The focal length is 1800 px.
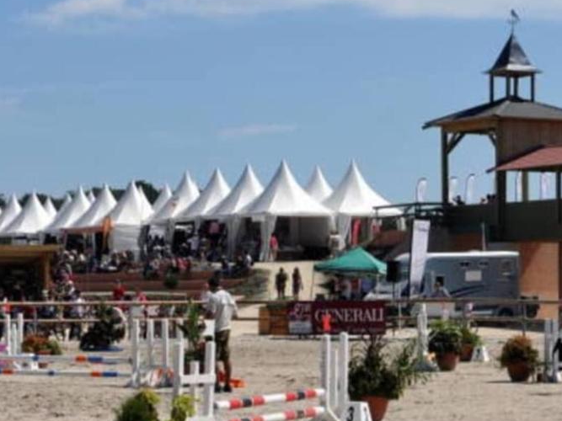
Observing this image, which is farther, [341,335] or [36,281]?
[36,281]

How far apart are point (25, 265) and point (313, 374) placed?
2309 cm

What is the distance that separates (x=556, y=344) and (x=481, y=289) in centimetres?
2316

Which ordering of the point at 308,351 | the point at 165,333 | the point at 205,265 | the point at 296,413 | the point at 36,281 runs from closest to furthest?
the point at 296,413 → the point at 165,333 → the point at 308,351 → the point at 36,281 → the point at 205,265

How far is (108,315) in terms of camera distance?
38.9 metres

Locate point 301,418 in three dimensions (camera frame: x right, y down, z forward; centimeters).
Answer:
(21, 213, 1845)

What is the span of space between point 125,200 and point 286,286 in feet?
58.2

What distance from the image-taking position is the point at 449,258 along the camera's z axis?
165 feet

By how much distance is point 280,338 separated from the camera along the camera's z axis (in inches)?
1727

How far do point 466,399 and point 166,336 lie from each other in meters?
4.67

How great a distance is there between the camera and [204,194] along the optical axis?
71765mm

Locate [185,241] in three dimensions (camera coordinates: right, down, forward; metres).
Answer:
(-3.78, 1.22, 71.92)

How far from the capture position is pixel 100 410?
894 inches

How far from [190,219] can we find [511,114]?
1565cm

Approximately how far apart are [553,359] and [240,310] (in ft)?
99.7

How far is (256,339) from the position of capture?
142ft

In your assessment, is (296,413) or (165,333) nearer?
(296,413)

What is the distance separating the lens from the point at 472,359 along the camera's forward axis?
33.9m

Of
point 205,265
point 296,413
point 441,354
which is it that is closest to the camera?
point 296,413

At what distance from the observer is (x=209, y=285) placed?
2666 cm

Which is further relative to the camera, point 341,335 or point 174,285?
point 174,285

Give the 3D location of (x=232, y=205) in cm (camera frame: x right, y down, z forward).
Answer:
(-180, -17, 6763)

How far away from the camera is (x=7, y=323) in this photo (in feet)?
106
